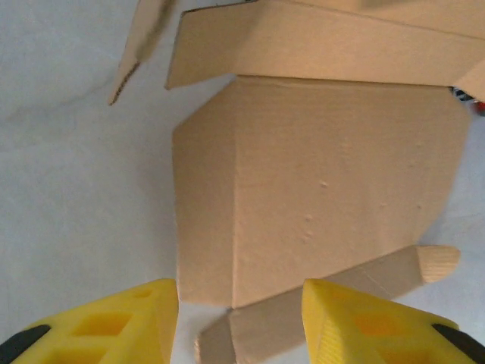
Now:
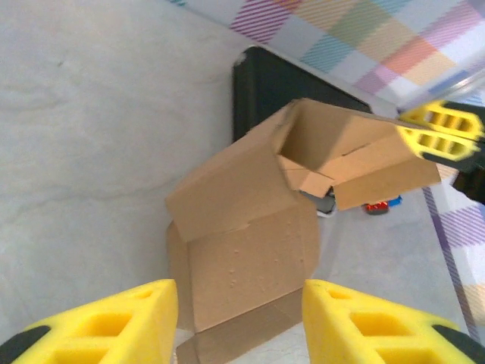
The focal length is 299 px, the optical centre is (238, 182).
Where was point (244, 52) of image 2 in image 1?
out of view
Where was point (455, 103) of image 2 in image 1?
out of view
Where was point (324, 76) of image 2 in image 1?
out of view
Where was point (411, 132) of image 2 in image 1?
out of view
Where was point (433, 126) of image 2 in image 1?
out of view
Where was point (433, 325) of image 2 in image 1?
on the gripper
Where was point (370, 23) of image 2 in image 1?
out of view
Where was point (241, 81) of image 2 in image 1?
out of view
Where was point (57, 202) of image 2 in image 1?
out of view
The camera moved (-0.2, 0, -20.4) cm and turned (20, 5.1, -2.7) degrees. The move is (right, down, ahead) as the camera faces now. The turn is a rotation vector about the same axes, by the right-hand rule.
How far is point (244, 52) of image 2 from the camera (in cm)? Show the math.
In image 1: out of view, so can't triangulate
Depth: about 46.7 cm
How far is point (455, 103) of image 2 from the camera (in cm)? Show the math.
In image 1: out of view, so can't triangulate
Depth: about 24.5 cm
